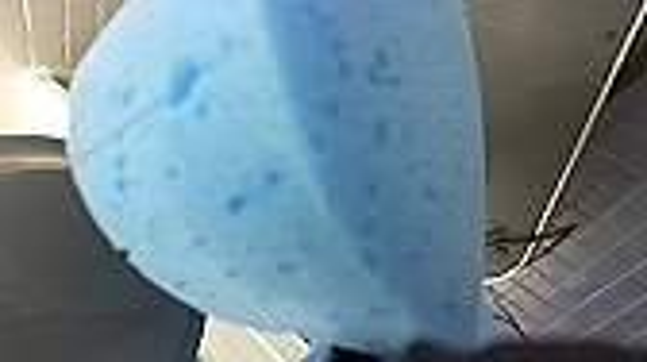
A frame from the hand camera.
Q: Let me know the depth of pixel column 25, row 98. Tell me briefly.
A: Roughly 80.3 centimeters from the viewpoint.
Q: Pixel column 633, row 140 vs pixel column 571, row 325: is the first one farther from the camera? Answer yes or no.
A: no
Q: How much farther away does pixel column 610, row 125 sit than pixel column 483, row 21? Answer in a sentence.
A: It's 22.9 centimeters farther away.
